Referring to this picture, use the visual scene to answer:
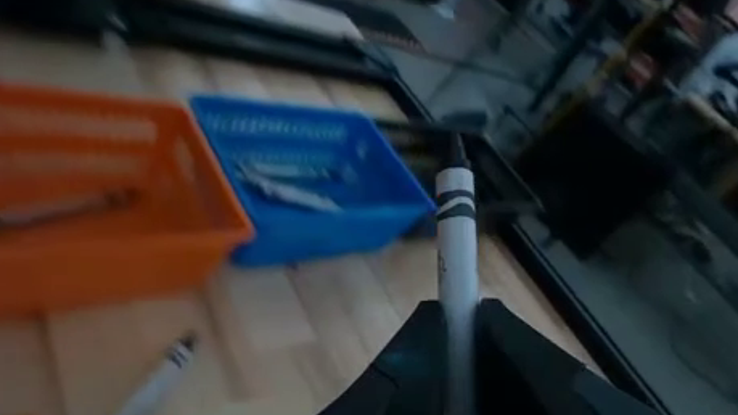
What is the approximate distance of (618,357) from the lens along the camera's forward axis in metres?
0.429

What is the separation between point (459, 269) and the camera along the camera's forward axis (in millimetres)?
105

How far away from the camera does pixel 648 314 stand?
2.360 meters

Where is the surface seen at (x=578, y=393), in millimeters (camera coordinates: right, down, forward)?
(27, 24, 63)

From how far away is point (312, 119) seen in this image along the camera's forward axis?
0.414 metres

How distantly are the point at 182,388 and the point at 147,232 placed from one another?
103mm

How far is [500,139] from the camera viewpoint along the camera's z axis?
3.000 metres

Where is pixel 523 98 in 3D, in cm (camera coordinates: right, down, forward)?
(105.1, -73.5, 350.2)

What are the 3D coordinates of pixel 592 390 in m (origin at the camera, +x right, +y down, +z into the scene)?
(0.029, 0.024, 0.064)

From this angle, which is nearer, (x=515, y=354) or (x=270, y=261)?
(x=515, y=354)

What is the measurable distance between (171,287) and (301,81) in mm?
315

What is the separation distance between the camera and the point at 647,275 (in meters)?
2.613

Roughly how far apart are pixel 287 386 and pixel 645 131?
2764mm

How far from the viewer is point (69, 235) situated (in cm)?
29.4

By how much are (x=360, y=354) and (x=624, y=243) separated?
8.959 ft

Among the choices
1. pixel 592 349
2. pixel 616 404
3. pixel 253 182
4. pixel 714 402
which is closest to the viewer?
pixel 616 404

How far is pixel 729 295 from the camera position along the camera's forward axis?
252.0 cm

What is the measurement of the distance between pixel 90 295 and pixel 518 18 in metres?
4.346

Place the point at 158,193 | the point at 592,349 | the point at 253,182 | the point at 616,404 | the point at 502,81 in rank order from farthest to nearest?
1. the point at 502,81
2. the point at 592,349
3. the point at 253,182
4. the point at 158,193
5. the point at 616,404

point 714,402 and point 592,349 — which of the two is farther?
point 714,402

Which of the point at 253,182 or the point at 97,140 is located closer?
the point at 97,140

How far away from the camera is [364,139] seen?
0.439 meters

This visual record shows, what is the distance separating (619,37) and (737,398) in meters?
1.963
